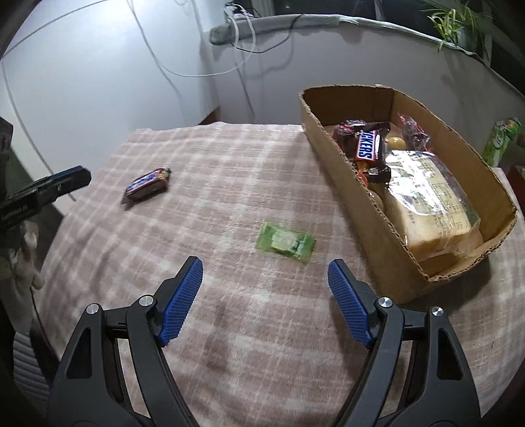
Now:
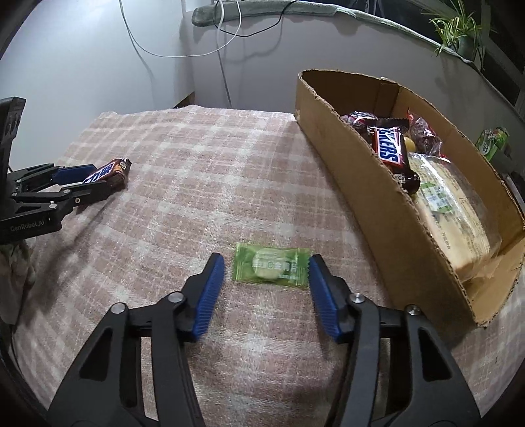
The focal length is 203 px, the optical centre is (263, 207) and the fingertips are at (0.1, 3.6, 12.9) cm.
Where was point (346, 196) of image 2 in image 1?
[339, 190]
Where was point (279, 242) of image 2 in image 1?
[283, 224]
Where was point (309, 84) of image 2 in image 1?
[306, 102]
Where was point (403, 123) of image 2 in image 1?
[385, 125]
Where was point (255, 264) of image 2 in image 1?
[273, 238]
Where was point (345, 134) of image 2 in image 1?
[328, 144]
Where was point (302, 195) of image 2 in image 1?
[303, 190]
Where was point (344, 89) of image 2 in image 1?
[342, 100]
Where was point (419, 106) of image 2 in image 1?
[410, 108]
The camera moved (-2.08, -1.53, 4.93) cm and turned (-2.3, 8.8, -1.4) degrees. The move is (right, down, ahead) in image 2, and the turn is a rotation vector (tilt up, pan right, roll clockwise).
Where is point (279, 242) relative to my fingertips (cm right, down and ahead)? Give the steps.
In image 1: (283, 224)
Lens distortion: small
With the camera's turn undone = (283, 224) rotated by (2.3, -8.8, 1.4) degrees = (251, 216)
Shift in x = 251 - 279 = -28 px
Pixels from centre = 251 - 263 = -12 px
Depth = (focal length * move right - pixels from centre * move ahead) / shift = (203 * (-2.08) - (-12) * 4.93) / (-28) = (-422.24 - (-59.16)) / (-28) = -363.08 / (-28) = 13.0 cm
Right of the camera = (x - centre x) * depth / focal length = (279 - 263) * 13.0 / 203 = 1.0 cm
Down from the camera = (y - centre y) * depth / focal length = (242 - 207) * 13.0 / 203 = 2.2 cm
Offset = (right, down, depth) - fingertips = (1.0, 2.2, 13.0) - (0.1, 3.6, 12.9) = (0.9, -1.4, 0.1) cm
Between the fingers? maybe
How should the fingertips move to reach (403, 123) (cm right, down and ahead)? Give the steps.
In image 1: (385, 125)
Lens distortion: too large to triangulate
Estimated depth: about 13.0 cm
Right of the camera: about 11.9 cm
Down from the camera: about -7.2 cm
Offset = (right, down, depth) - fingertips = (11.9, -7.2, 13.0) - (0.1, 3.6, 12.9) = (11.8, -10.8, 0.1) cm
Between the fingers? no
